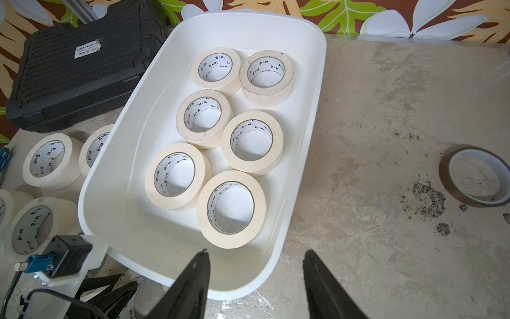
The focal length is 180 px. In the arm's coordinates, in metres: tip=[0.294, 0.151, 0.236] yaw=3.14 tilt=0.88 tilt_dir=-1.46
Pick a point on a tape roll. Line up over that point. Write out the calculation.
Tape roll: at (174, 184)
Going straight down, the gripper lands at: (269, 250)
Error right in the picture ≈ -0.194 m
Error up in the picture ≈ 0.108 m
Picture right, in the arm's axes = (cos(yaw), sin(yaw)) = (cos(3.14), sin(3.14)) = (-1.000, 0.002)
Picture up, in the arm's axes = (-sin(yaw), cos(yaw)) = (-0.002, -1.000)
Move = error right × picture right + error up × picture up = -0.194 × (-1.000, 0.002) + 0.108 × (-0.002, -1.000) = (0.194, -0.108) m
Target = tip + move = (0.294, 0.151) + (0.194, -0.108) = (0.488, 0.043) m
Length of the move = √(0.194² + (-0.108)²) = 0.222 m
Lined up before the move (within 0.02 m)? 0.222 ≥ 0.02, so no
